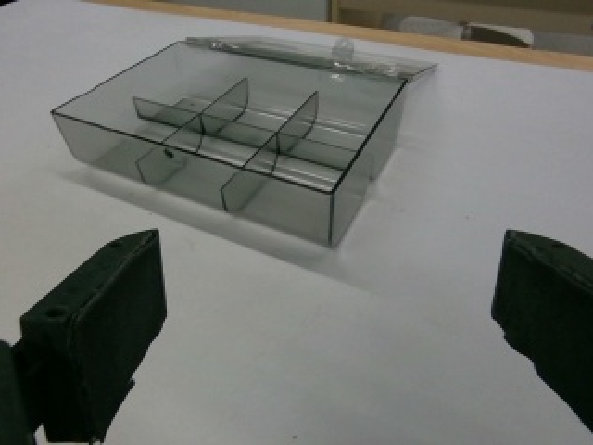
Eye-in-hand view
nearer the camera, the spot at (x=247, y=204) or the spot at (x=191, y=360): The spot at (x=191, y=360).
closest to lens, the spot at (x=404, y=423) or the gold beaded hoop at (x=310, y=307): Gold beaded hoop not found.
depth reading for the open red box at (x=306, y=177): Not found.
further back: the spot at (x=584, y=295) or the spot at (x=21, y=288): The spot at (x=21, y=288).
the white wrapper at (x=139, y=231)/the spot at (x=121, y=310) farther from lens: Not found.
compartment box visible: Yes.
